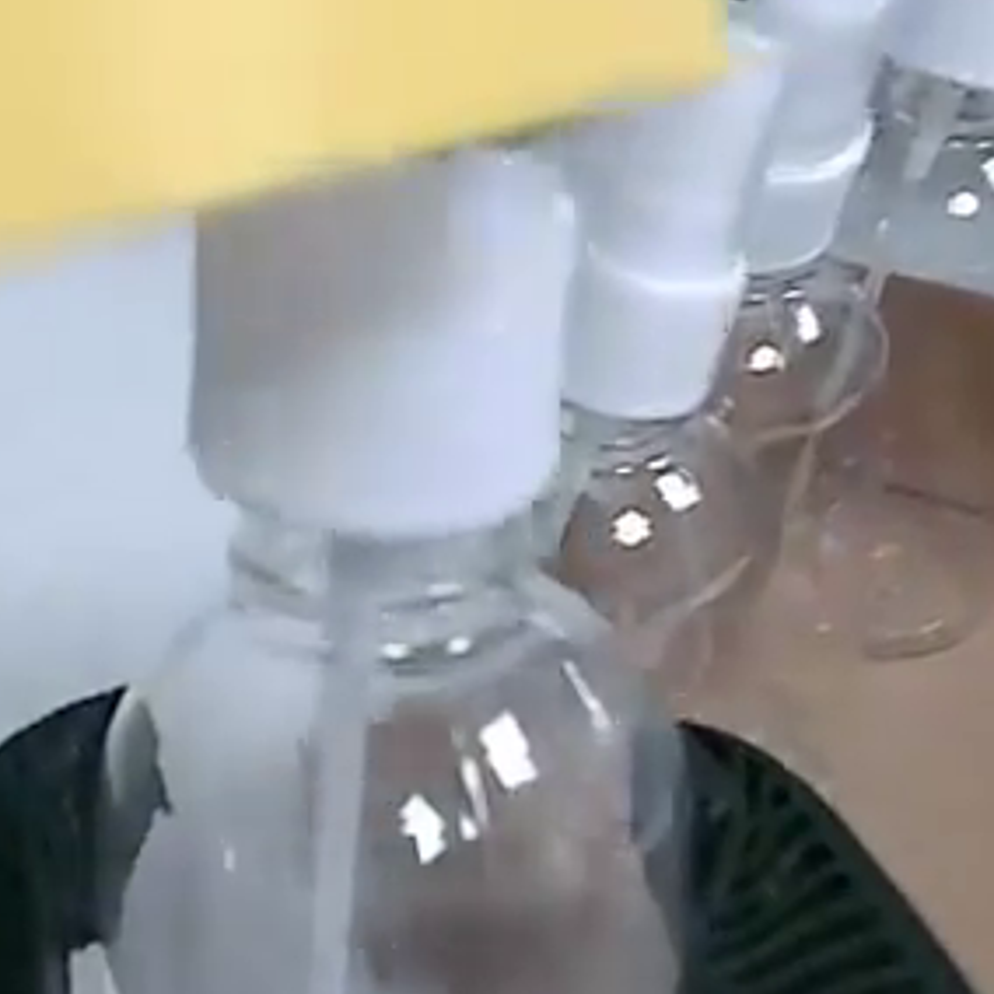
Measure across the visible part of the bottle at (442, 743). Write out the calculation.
Real span ≈ 4.3 cm
Opposite edges: (110, 743), (677, 743)
Span in pixels = 677 - 110 = 567 px
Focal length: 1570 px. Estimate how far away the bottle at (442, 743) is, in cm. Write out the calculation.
Distance from the camera = focal length * real span / span in pixels = 1570 * 4.3 / 567 = 11.9 cm
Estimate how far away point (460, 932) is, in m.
0.111
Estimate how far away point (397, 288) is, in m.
0.094
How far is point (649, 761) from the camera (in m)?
0.117
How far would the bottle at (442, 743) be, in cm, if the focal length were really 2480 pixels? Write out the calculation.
Distance from the camera = focal length * real span / span in pixels = 2480 * 4.3 / 567 = 18.8 cm
